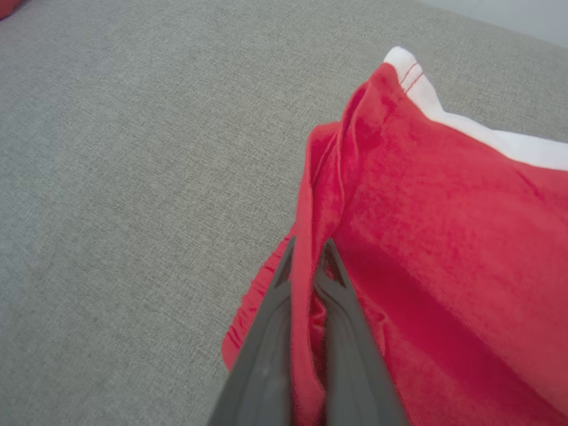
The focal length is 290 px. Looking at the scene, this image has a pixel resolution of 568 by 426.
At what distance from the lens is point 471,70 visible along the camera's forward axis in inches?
7.00

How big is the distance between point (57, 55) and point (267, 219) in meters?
0.232

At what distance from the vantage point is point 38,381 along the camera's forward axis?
15.0 centimetres

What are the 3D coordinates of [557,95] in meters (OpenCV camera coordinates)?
(0.169, -0.075, 0.159)

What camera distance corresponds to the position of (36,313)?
0.163m

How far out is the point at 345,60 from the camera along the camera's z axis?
0.195m

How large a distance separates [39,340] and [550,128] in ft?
0.999

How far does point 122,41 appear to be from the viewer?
240mm

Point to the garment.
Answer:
(473,236)

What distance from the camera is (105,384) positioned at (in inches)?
5.55

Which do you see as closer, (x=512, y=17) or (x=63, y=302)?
(x=63, y=302)

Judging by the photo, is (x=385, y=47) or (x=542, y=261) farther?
(x=385, y=47)

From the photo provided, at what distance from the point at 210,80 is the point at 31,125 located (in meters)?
0.131

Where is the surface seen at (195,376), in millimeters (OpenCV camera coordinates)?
(-41, 75, 132)

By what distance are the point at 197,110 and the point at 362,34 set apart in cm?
12.7

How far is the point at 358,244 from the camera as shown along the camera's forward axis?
0.130 m

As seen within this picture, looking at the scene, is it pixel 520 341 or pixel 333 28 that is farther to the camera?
pixel 333 28

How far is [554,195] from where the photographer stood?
0.129 m
